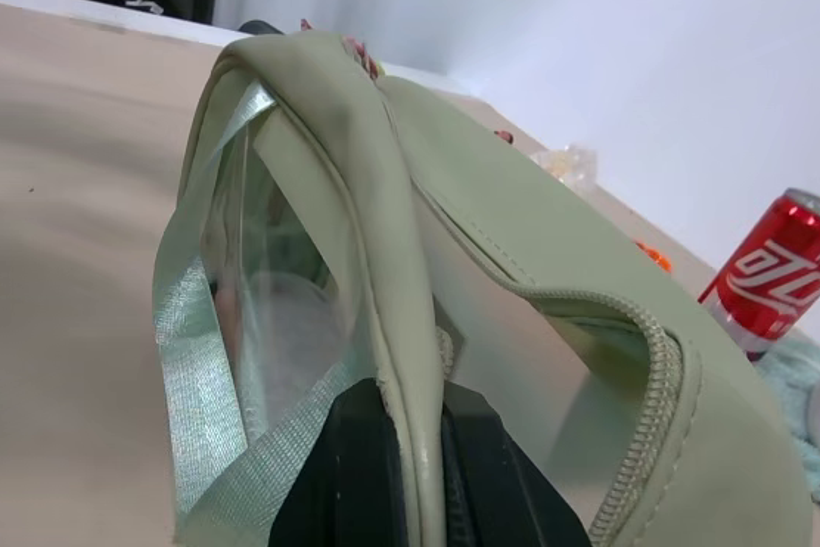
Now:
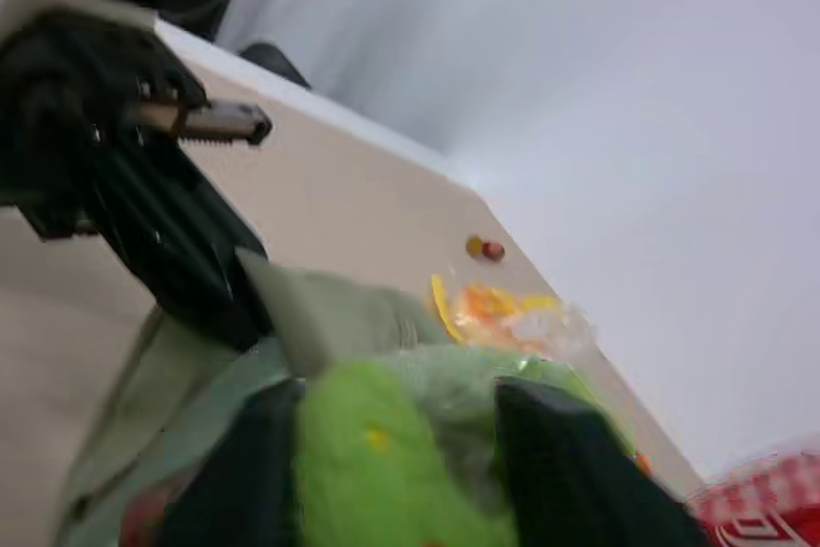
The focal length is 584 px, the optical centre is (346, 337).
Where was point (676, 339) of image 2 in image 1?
[696, 168]
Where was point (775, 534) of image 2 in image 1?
[775, 262]
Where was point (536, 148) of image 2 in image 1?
[524, 35]
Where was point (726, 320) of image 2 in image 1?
[739, 133]
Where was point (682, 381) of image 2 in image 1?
[710, 204]
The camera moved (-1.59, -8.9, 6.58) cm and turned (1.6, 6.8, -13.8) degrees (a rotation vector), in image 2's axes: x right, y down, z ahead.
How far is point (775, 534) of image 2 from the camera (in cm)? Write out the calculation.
Match in image 1: (775, 262)
Lens distortion: small
Corrected for the turn = (775, 262) rotated by (-1.6, -6.8, 13.8) degrees = (680, 372)
Shift in y = 372 − 534 = -162 px
Pixels from centre = 372 − 337 = 35 px
Depth = (focal length × move down − pixels from centre × move ahead) / shift = (584 × (-8.9) − 35 × 6.58) / (-162) = (-5197.6 − 230.3) / (-162) = -5427.9 / (-162) = 33.5 cm
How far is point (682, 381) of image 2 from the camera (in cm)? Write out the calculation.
Match in image 1: (710, 204)
Lens distortion: small
Corrected for the turn = (710, 204) rotated by (-1.6, -6.8, 13.8) degrees = (637, 305)
Shift in y = 305 − 381 = -76 px
Pixels from centre = 305 − 337 = -32 px
Depth = (focal length × move down − pixels from centre × move ahead) / shift = (584 × (-8.9) − (-32) × 6.58) / (-76) = (-5197.6 − (-210.56)) / (-76) = -4987.04 / (-76) = 65.6 cm
